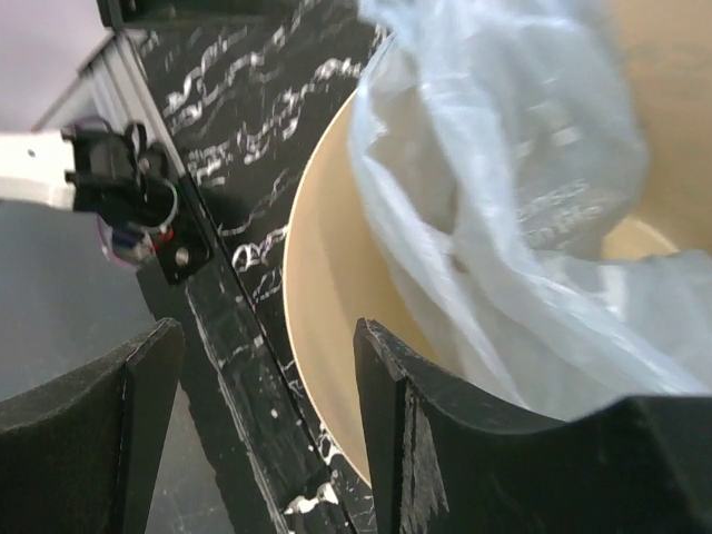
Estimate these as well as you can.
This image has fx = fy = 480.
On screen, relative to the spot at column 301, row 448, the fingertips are higher.
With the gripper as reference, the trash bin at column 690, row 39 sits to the right.
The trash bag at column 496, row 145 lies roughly 0.10 m from the fingertips.
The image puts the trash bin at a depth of 0.20 m.
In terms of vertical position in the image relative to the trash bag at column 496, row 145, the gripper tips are further down.
